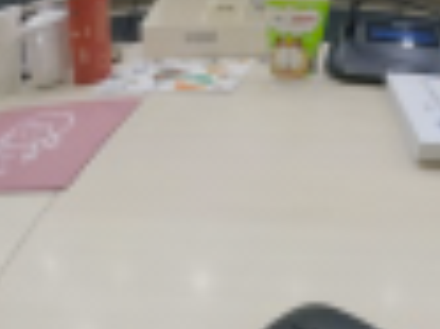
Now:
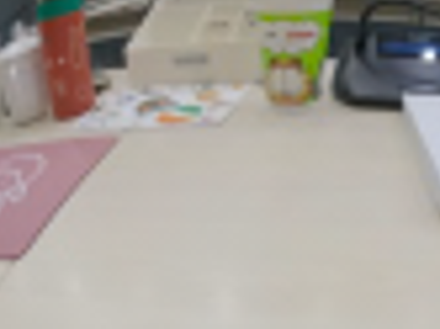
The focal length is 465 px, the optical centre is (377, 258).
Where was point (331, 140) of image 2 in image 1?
[326, 107]
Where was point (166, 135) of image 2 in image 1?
[184, 99]
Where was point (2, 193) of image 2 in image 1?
[36, 142]
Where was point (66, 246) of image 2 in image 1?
[107, 180]
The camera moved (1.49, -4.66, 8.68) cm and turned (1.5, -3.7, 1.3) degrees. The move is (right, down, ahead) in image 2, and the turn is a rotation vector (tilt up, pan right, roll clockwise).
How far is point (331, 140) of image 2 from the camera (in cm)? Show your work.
Match in image 1: (326, 107)
Lens distortion: too large to triangulate
Depth by eye ≈ 43.5 cm
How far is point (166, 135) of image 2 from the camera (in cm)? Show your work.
Match in image 1: (184, 99)
Lens distortion: too large to triangulate
Depth by eye ≈ 43.8 cm
